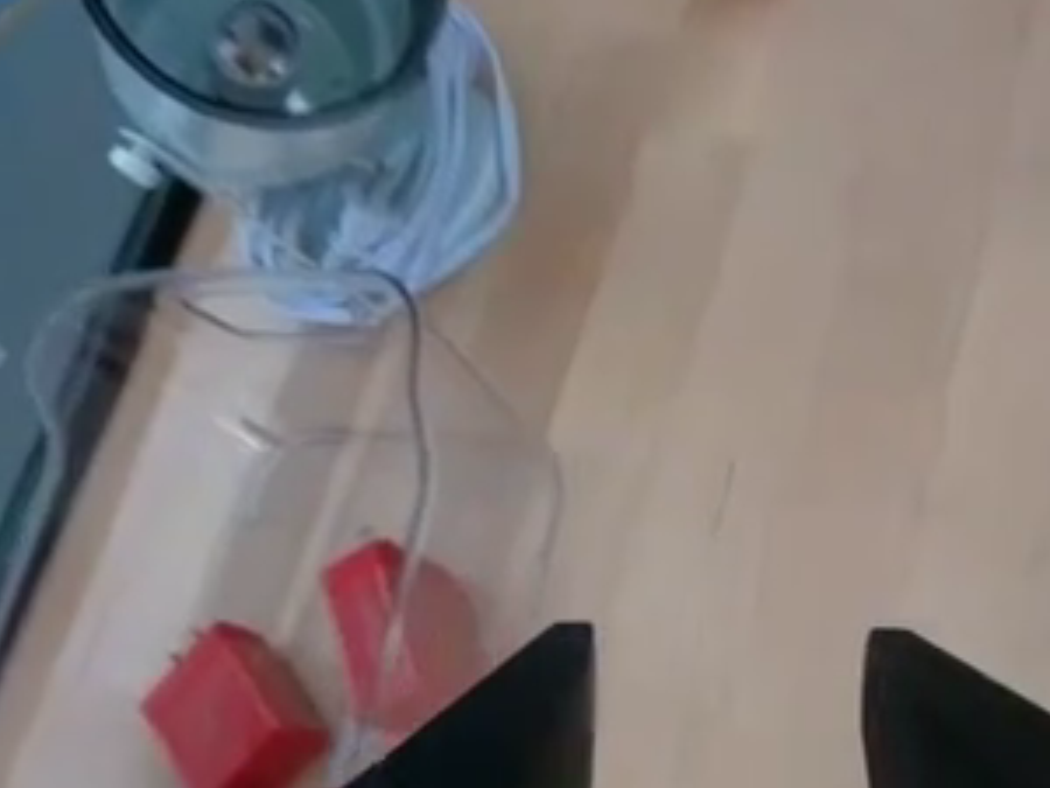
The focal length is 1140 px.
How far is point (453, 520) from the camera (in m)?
0.423
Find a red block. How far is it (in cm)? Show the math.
Location: (232, 716)
Endpoints: (171, 665), (290, 784)
Span in pixels = sqrt((290 - 171)^2 + (784 - 665)^2) = 168 px
Physical span: about 6.2 cm
Distance = focal length * physical span / span in pixels = 1140 * 6.2 / 168 = 42.1 cm
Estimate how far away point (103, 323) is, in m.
0.536
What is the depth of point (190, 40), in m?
0.416
